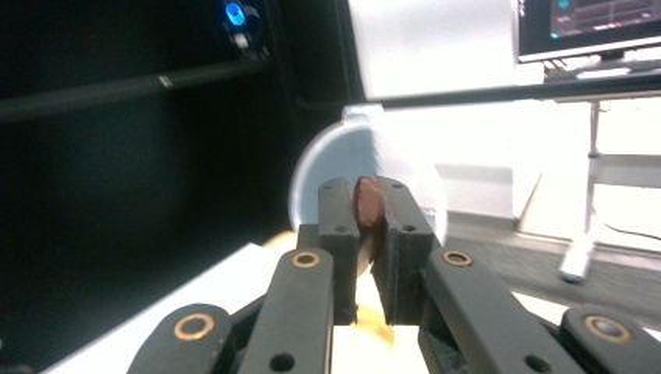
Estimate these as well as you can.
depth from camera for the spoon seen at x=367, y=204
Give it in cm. That's 9.5 centimetres.
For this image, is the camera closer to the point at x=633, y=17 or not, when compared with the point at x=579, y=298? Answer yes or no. Yes.
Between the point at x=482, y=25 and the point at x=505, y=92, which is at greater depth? the point at x=482, y=25
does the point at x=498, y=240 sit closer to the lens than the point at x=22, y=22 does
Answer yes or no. No.
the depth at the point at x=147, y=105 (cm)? The point at x=147, y=105 sits about 112.4 centimetres away.
